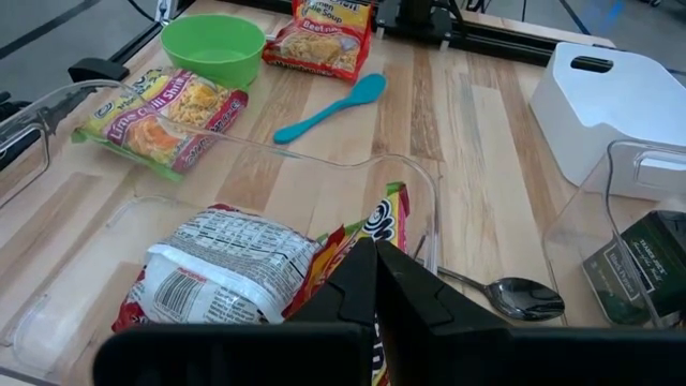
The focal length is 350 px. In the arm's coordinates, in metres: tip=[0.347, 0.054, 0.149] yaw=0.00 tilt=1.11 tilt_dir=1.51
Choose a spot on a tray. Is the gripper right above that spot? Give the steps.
Tray: at (89, 205)
Where the gripper would land: below the image
Offset right in the image ≈ -0.208 m
Offset up in the image ≈ 0.130 m
Image right, in the arm's axes = (cos(yaw), sin(yaw)) = (cos(0.00), sin(0.00)) = (1.000, 0.000)
Image up, in the arm's axes = (-sin(yaw), cos(yaw)) = (0.000, 1.000)
Move = offset right × image right + offset up × image up = -0.208 × (1.000, 0.000) + 0.130 × (0.000, 1.000) = (-0.208, 0.130) m
Target = tip + move = (0.347, 0.054) + (-0.208, 0.130) = (0.139, 0.184) m
Distance to move = √((-0.208)² + 0.130²) = 0.245 m
Lined up (within 0.02 m)? 0.245 ≥ 0.02, so no
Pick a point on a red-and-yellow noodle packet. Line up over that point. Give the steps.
Red-and-yellow noodle packet: at (319, 44)
Where the gripper would land: below the image
Offset right in the image ≈ -0.029 m
Offset up in the image ≈ 0.388 m
Image right, in the arm's axes = (cos(yaw), sin(yaw)) = (cos(0.00), sin(0.00)) = (1.000, 0.000)
Image up, in the arm's axes = (-sin(yaw), cos(yaw)) = (0.000, 1.000)
Move = offset right × image right + offset up × image up = -0.029 × (1.000, 0.000) + 0.388 × (0.000, 1.000) = (-0.029, 0.388) m
Target = tip + move = (0.347, 0.054) + (-0.029, 0.388) = (0.318, 0.442) m
Distance to move = √((-0.029)² + 0.388²) = 0.389 m
Lined up already (within 0.02 m)? 0.389 ≥ 0.02, so no
